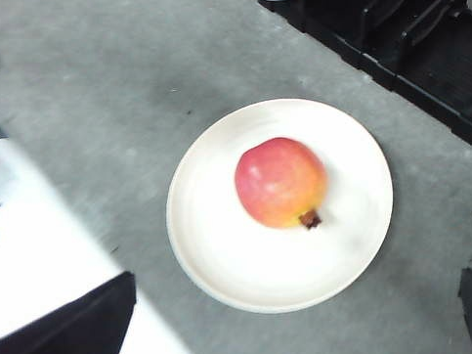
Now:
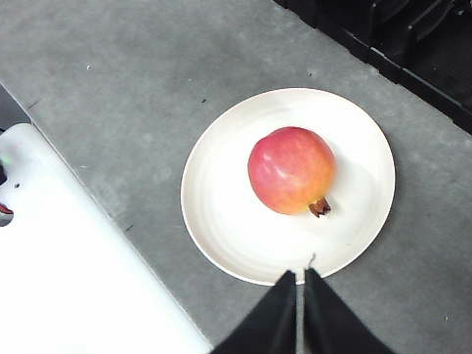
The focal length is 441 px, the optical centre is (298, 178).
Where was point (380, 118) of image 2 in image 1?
[375, 129]
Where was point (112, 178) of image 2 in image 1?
[95, 197]
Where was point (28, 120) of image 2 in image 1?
[6, 136]
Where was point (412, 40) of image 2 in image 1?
[407, 46]
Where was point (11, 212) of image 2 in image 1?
out of view
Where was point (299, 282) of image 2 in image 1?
[296, 308]
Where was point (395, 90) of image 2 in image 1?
[389, 98]
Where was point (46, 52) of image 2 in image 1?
[21, 62]
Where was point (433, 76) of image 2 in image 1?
[429, 82]
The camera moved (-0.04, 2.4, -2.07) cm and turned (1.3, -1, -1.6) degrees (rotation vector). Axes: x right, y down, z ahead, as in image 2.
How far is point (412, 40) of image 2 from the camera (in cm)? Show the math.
Same point in image 1: (407, 46)
Lens distortion: small
Without the rotation = (407, 46) rotated by (-1.3, 1, 1.6) degrees = (418, 59)
Shift in y = 59 - 40 = 19 px
Pixels from centre = 59 - 178 = -119 px
Depth = (focal length · move down - pixels from centre · move ahead) / shift = (441 · 2.4 - (-119) · (-2.07)) / 19 = (1058.4 - 246.33) / 19 = 812.07 / 19 = 42.7 cm
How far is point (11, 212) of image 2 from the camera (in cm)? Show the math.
Same point in image 1: out of view, so can't triangulate
Depth ≈ 46.7 cm
